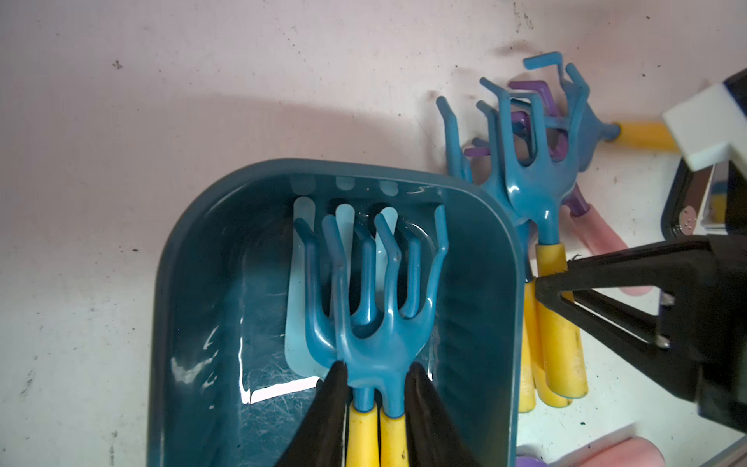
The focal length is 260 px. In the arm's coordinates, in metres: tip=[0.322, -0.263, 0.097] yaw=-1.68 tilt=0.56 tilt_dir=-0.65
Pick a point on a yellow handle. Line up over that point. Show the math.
Yellow handle: pixel (564, 365)
Where the gripper would land: (349, 333)
Offset right in the picture ≈ 0.145 m
Offset up in the picture ≈ -0.035 m
Picture right, in the arm's axes = (cos(yaw), sin(yaw)) = (cos(-1.68), sin(-1.68)) = (-0.109, -0.994)
Picture up, in the arm's axes = (-sin(yaw), cos(yaw)) = (0.994, -0.109)
Move = offset right × picture right + offset up × picture up = 0.145 × (-0.109, -0.994) + (-0.035) × (0.994, -0.109) = (-0.051, -0.140) m
Target = tip + move = (0.322, -0.263) + (-0.051, -0.140) = (0.271, -0.403) m
Distance to move = √((-0.051)² + (-0.140)²) = 0.149 m
Already lined up (within 0.02 m)? 0.149 ≥ 0.02, so no
